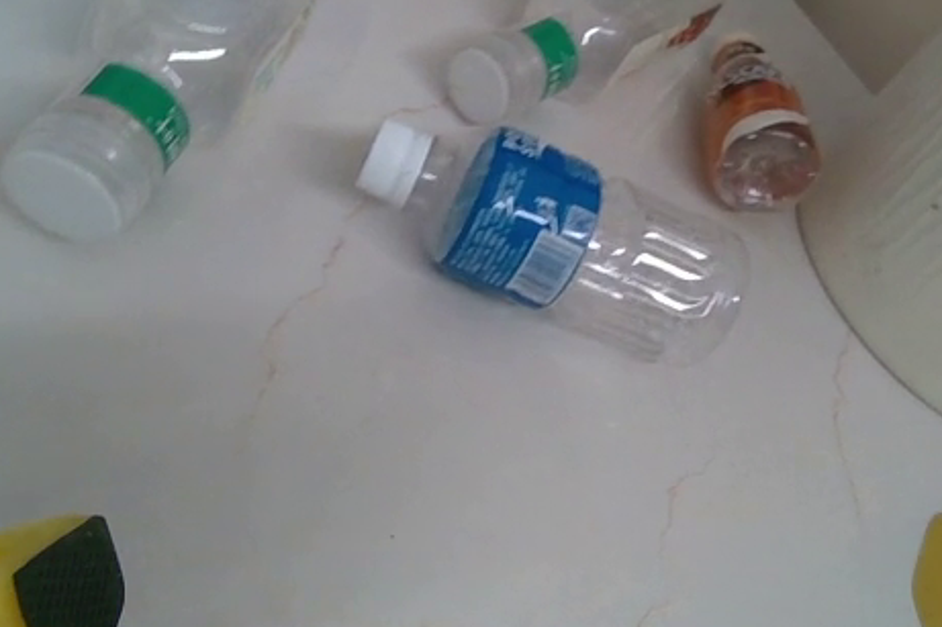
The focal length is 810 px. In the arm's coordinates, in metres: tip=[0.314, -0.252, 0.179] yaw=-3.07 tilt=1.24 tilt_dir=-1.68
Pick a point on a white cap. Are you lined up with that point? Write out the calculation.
White cap: at (399, 154)
Where the gripper would land if it went straight down: below the image
Gap right in the image ≈ 0.010 m
Gap up in the image ≈ 0.196 m
Image right, in the arm's axes = (cos(yaw), sin(yaw)) = (cos(-3.07), sin(-3.07)) = (-0.997, -0.072)
Image up, in the arm's axes = (-sin(yaw), cos(yaw)) = (0.072, -0.997)
Move = gap right × image right + gap up × image up = 0.010 × (-0.997, -0.072) + 0.196 × (0.072, -0.997) = (0.004, -0.196) m
Target = tip + move = (0.314, -0.252) + (0.004, -0.196) = (0.318, -0.448) m
Length of the move = √(0.004² + (-0.196)²) = 0.196 m
Lined up (within 0.02 m)? 0.196 ≥ 0.02, so no
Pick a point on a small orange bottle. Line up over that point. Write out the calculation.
Small orange bottle: at (761, 150)
Where the gripper would land if it went straight down: below the image
Gap right in the image ≈ 0.202 m
Gap up in the image ≈ 0.291 m
Image right, in the arm's axes = (cos(yaw), sin(yaw)) = (cos(-3.07), sin(-3.07)) = (-0.997, -0.072)
Image up, in the arm's axes = (-sin(yaw), cos(yaw)) = (0.072, -0.997)
Move = gap right × image right + gap up × image up = 0.202 × (-0.997, -0.072) + 0.291 × (0.072, -0.997) = (-0.180, -0.305) m
Target = tip + move = (0.314, -0.252) + (-0.180, -0.305) = (0.134, -0.557) m
Length of the move = √((-0.180)² + (-0.305)²) = 0.354 m
Lined up already (within 0.02 m)? 0.354 ≥ 0.02, so no
